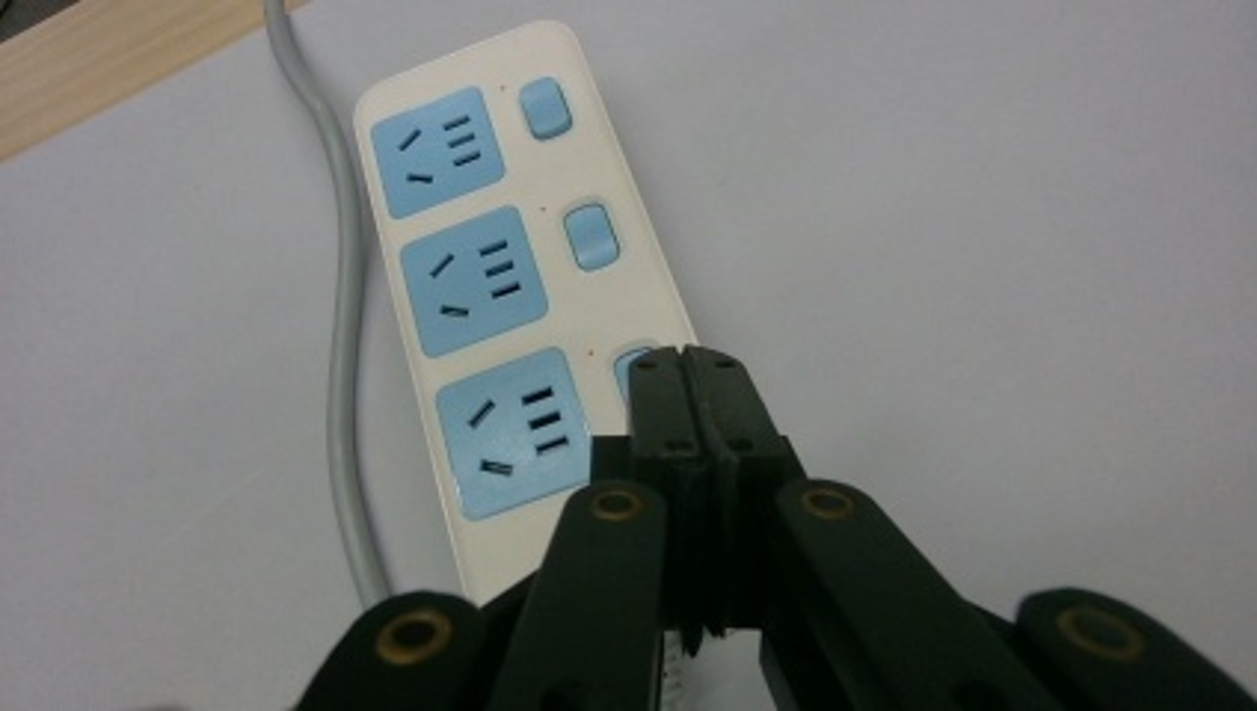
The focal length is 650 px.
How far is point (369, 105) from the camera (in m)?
0.190
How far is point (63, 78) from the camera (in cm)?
28.8
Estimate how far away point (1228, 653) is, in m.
0.147
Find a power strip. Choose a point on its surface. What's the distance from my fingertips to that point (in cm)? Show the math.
Where the fingertips would meet: pixel (683, 398), depth ≈ 11.4 cm
Power strip: pixel (529, 279), depth ≈ 16.5 cm
Forward = object depth − fingertip depth = 16.5 − 11.4 = 5.1 cm
Right of the fingertips ≈ -3.5 cm
Down from the fingertips ≈ -2.7 cm
Distance = √(forward² + right² + down²) = √(5.1² + (-3.5)² + (-2.7)²) = 6.7 cm
